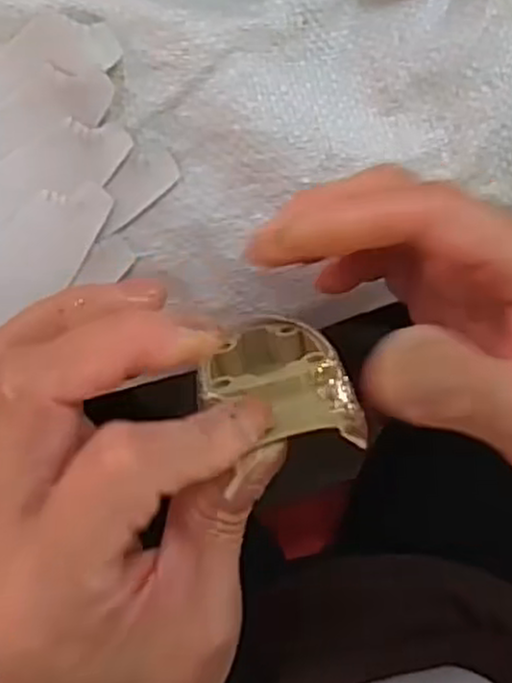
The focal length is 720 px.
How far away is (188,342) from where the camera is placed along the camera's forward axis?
174 millimetres

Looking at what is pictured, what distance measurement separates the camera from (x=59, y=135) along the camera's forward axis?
254 mm

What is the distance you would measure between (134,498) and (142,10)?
0.175 meters

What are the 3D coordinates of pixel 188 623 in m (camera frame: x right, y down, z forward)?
(-0.015, 0.066, 0.187)

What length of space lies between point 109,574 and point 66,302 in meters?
0.063

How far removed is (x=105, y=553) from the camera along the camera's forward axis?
0.536ft

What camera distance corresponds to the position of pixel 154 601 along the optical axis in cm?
18.8

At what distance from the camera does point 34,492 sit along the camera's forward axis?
173 mm

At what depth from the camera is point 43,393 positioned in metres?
0.166

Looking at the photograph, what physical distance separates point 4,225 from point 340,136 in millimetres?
122

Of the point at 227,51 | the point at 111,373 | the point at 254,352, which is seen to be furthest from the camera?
the point at 227,51

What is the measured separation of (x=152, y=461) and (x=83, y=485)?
14mm

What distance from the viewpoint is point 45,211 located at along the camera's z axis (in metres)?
0.258

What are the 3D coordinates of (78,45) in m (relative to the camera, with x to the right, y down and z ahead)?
(-0.061, -0.101, 0.244)

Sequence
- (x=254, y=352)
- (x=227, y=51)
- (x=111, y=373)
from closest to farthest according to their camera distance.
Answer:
(x=111, y=373) < (x=254, y=352) < (x=227, y=51)

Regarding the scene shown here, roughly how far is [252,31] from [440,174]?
0.087 m

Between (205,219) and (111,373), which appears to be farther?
(205,219)

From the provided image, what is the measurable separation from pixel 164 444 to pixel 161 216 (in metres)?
0.114

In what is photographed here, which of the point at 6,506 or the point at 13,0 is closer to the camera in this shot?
the point at 6,506

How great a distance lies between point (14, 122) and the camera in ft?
0.842

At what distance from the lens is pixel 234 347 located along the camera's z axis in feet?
0.716

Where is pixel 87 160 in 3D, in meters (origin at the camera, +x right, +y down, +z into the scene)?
(-0.058, -0.064, 0.255)

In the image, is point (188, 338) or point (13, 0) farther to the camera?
point (13, 0)
